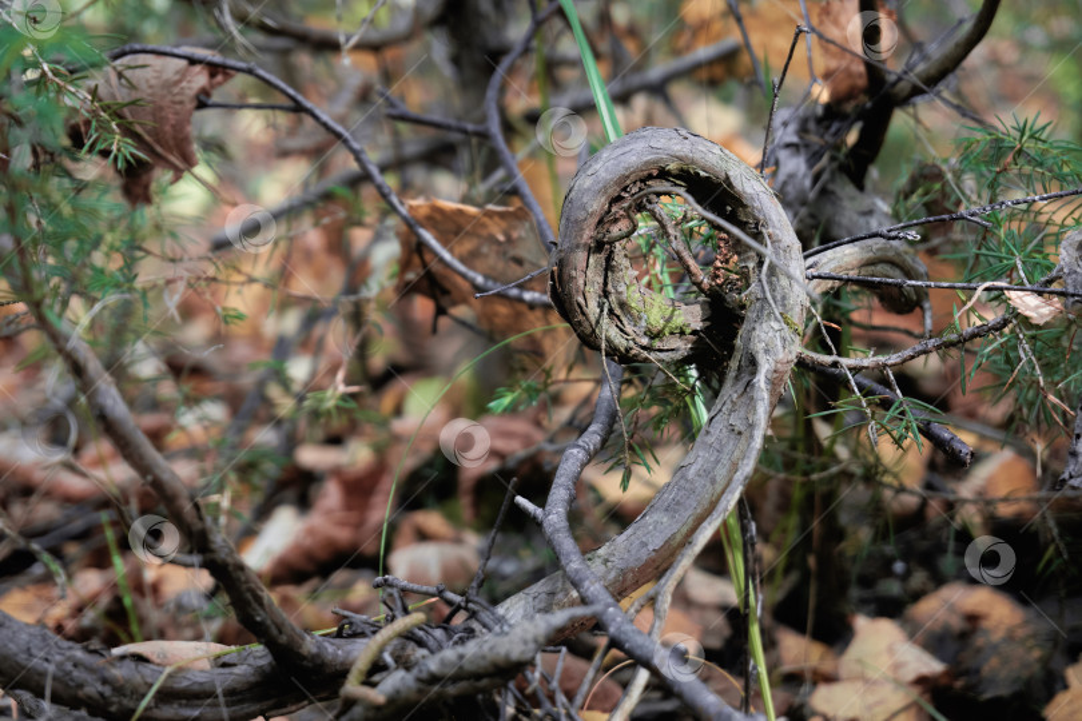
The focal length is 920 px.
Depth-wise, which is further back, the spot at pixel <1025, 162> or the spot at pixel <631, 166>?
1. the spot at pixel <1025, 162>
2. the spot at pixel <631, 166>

1.

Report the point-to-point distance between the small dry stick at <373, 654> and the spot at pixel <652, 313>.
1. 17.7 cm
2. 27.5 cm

1.

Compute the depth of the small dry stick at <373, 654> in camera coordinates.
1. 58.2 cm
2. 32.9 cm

2.

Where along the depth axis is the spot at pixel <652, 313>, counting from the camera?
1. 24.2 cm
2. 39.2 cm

2.

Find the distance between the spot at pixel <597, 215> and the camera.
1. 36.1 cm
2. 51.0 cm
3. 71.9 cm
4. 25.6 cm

1.

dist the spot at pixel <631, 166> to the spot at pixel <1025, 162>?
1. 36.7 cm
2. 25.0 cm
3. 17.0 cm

2.

